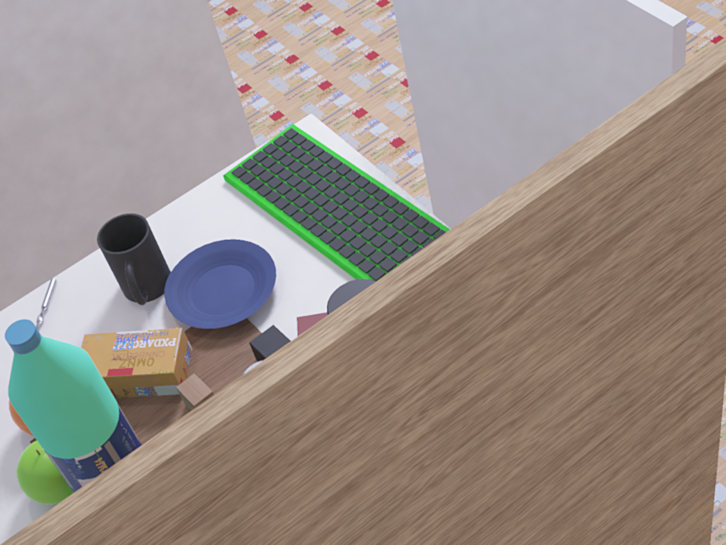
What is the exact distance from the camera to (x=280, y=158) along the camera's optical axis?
1.660 meters

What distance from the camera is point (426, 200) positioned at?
282.8 cm

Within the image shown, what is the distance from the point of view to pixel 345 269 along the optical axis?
1517 millimetres

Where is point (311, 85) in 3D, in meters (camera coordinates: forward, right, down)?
(3.168, -0.134, -0.491)

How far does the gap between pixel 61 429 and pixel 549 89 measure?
725mm

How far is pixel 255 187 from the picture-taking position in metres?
1.630

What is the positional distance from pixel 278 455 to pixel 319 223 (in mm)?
791

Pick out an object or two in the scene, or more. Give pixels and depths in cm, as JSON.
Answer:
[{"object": "mug", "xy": [137, 263], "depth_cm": 149.9}]

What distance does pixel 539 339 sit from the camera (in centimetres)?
92.7

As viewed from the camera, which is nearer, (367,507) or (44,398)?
(367,507)

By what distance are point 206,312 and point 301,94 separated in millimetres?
1716

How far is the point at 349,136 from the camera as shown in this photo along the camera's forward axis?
3.018 m

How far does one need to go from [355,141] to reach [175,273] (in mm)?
1502

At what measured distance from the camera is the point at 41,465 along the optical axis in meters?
1.330

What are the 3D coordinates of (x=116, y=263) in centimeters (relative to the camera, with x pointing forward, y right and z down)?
(149.6, -30.7, -1.2)

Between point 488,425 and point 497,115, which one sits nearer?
point 488,425

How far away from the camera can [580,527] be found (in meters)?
1.187
